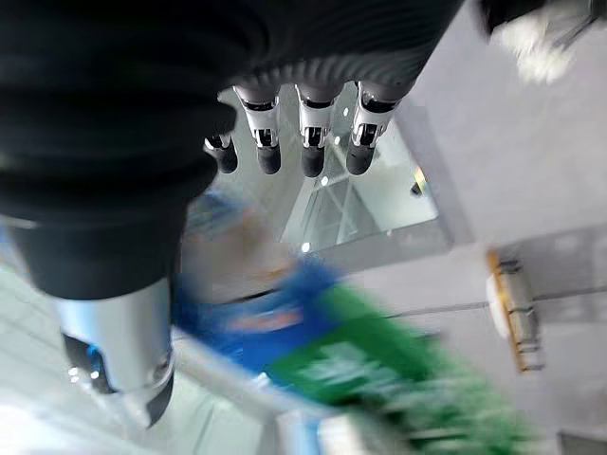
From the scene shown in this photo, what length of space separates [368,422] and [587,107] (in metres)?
0.48

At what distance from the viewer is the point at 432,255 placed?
60.9 cm

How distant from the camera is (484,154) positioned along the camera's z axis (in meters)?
0.45

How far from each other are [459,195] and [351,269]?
0.29 meters

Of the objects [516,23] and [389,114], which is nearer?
[389,114]

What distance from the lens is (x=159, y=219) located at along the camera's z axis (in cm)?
6.3

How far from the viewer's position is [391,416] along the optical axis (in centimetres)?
13.7

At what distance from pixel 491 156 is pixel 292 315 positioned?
1.533 ft

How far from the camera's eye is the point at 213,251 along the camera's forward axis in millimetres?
125

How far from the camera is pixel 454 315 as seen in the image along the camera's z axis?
704 millimetres

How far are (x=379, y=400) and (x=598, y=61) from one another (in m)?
0.47

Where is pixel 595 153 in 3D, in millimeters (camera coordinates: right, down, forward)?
(415, -121, 401)

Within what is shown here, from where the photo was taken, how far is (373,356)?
0.13 metres

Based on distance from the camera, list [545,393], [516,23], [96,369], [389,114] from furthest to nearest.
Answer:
[545,393]
[516,23]
[389,114]
[96,369]

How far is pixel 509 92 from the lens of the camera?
38.8cm

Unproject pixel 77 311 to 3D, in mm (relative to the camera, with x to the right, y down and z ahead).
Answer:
(-47, 15, 67)

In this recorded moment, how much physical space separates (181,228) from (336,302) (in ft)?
0.26

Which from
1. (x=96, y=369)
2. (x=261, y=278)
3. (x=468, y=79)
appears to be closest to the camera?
(x=96, y=369)

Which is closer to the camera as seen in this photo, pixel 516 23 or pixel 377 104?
pixel 377 104

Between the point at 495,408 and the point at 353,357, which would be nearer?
the point at 353,357

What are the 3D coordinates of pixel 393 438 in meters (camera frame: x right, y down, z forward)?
(0.046, 0.086, 0.132)

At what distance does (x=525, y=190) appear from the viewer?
46.3 cm
